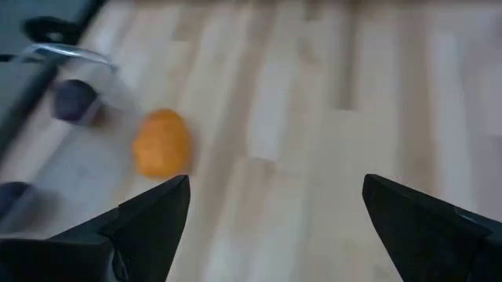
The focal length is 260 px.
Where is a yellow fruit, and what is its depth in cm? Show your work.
Position in the image: (162, 142)
Edge pixels: (161, 109), (161, 177)
Size in pixels = 177 - 109 = 68 px
Physical size ≈ 8.0 cm
Distance = focal length * physical size / size in pixels = 260 * 8.0 / 68 = 30.6 cm
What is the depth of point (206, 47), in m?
0.404
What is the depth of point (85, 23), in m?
0.477
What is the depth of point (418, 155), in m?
0.278
